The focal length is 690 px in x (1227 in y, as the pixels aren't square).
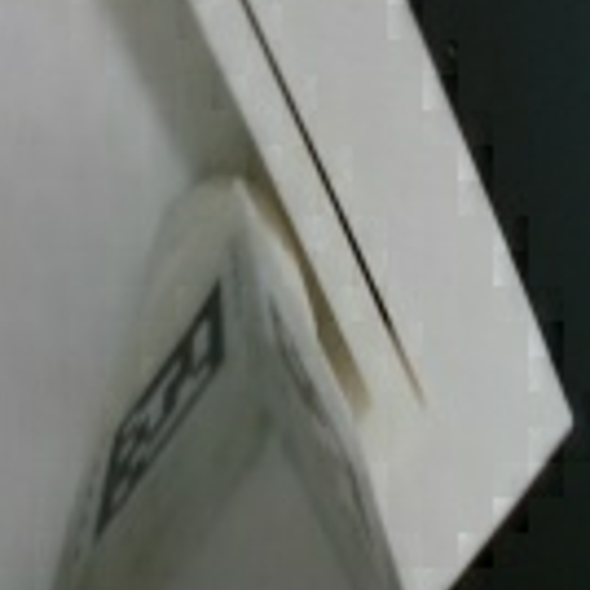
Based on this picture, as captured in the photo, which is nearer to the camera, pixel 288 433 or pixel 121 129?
pixel 288 433

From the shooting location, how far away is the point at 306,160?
0.120 metres

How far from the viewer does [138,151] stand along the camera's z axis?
14.3 centimetres

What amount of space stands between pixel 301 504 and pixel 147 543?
0.056 ft

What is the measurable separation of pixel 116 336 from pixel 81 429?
1.4cm

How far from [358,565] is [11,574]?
0.377 feet

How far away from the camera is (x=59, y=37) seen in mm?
138

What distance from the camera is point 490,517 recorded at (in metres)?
0.135

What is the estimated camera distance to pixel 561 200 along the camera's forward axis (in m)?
0.155

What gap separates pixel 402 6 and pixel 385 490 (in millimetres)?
50

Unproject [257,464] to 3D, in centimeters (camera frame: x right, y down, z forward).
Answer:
(-0.3, 0.8, 5.6)

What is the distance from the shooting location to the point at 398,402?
12.9cm

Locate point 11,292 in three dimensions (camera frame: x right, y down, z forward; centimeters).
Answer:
(-6.0, 0.0, 14.4)

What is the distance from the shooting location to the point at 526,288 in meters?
0.157

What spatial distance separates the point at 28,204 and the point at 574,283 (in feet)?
0.388

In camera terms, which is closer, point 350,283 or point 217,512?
point 217,512

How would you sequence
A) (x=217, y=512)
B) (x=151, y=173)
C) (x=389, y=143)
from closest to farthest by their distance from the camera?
(x=217, y=512) < (x=389, y=143) < (x=151, y=173)

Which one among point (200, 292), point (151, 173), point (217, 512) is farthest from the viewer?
point (151, 173)

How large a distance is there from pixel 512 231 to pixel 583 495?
0.136 feet

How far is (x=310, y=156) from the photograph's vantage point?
12.1 cm

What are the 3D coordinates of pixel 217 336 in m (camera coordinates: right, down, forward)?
(-0.009, 0.003, 0.083)

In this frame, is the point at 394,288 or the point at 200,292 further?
the point at 394,288

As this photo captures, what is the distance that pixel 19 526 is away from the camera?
152 mm
